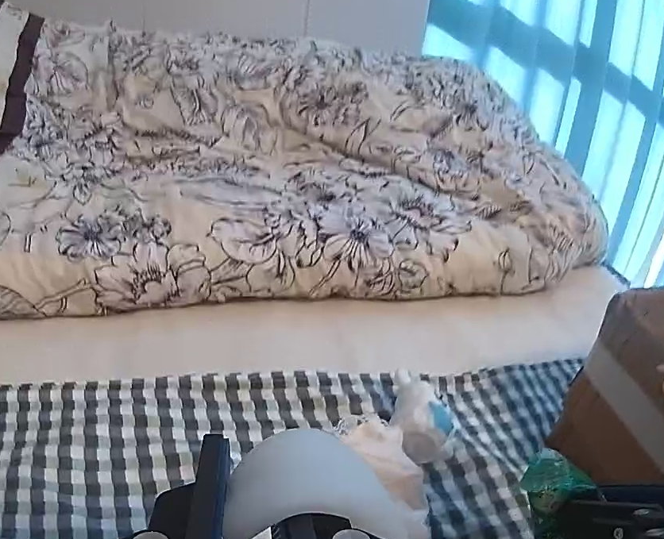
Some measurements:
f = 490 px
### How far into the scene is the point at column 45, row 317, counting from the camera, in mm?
~419 millimetres.

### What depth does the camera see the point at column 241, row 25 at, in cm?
~108.6 centimetres.

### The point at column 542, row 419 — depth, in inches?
~15.9 inches.

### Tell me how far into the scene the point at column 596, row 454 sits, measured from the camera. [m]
~0.323 metres.

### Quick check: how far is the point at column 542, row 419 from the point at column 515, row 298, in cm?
~22.6 centimetres.

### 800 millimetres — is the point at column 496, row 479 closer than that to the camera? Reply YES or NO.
YES.

